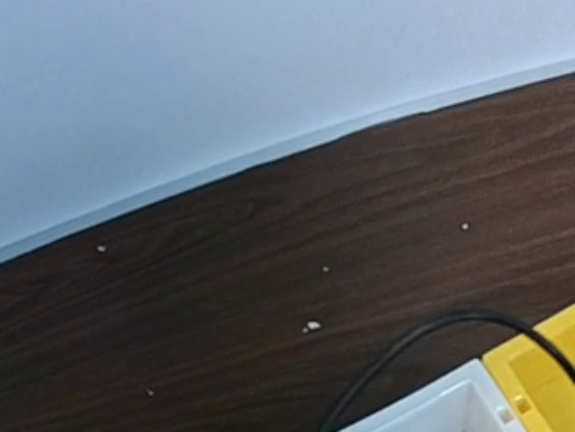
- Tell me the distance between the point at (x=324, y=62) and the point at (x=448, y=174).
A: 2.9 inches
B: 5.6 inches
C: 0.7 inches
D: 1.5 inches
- B: 5.6 inches
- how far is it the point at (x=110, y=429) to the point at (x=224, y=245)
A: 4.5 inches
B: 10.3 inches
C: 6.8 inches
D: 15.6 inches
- C: 6.8 inches
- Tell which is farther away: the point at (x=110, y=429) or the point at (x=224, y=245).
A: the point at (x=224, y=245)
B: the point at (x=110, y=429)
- A: the point at (x=224, y=245)
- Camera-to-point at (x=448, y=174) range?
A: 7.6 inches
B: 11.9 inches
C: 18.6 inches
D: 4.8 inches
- C: 18.6 inches
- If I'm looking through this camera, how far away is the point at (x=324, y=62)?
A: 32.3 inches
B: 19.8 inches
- B: 19.8 inches
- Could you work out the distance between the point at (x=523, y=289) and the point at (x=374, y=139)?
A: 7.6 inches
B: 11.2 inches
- A: 7.6 inches
